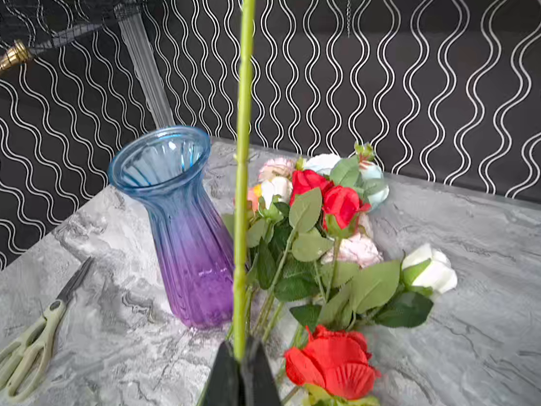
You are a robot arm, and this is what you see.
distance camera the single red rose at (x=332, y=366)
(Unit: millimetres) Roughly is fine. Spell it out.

three hundred six millimetres

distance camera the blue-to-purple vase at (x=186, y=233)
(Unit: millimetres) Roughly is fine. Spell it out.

three hundred twenty-five millimetres

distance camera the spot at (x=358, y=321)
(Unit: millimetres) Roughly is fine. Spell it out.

three hundred eighty-two millimetres

